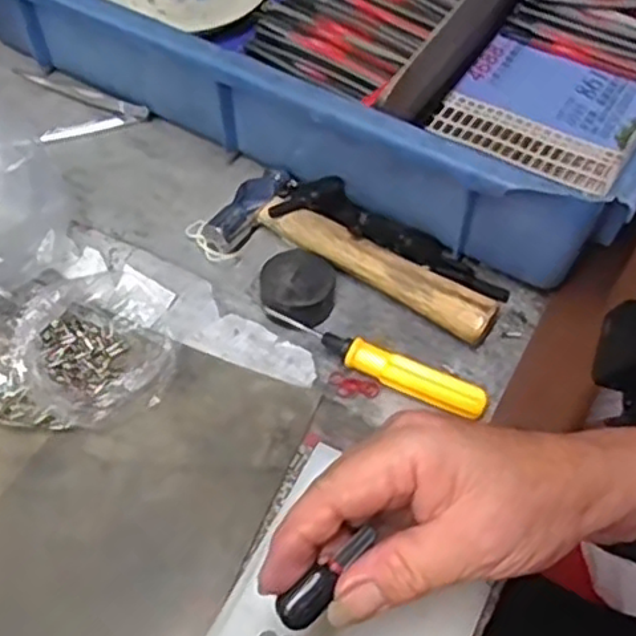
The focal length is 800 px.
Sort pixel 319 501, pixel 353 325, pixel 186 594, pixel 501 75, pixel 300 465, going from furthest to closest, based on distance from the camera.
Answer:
pixel 501 75 → pixel 353 325 → pixel 300 465 → pixel 186 594 → pixel 319 501

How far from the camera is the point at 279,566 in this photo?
0.271 meters

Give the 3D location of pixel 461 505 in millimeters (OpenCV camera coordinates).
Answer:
(47, 62, 264)

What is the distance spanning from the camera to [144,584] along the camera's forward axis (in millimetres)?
331

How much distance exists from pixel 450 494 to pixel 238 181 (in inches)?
10.23

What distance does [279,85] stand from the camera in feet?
1.328

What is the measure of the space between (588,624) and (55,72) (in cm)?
47.5

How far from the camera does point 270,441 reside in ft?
1.229

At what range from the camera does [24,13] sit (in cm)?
48.4

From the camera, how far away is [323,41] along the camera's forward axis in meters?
0.505

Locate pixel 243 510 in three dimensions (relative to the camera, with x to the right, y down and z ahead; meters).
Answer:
(-0.034, 0.086, 0.354)

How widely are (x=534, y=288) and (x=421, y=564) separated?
204mm

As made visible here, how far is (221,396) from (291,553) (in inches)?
5.15

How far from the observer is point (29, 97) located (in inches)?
20.42

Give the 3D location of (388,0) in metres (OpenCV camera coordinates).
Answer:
(0.046, -0.211, 0.538)

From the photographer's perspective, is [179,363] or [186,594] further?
[179,363]

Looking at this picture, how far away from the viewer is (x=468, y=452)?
26.6cm

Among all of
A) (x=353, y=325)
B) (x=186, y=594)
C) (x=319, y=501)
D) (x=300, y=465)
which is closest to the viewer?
(x=319, y=501)

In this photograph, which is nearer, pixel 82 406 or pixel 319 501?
pixel 319 501

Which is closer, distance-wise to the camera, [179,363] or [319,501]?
[319,501]

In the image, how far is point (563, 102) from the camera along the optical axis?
51.4cm

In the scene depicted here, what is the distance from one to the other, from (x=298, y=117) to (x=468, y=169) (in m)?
0.098

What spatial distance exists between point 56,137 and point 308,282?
0.659 ft
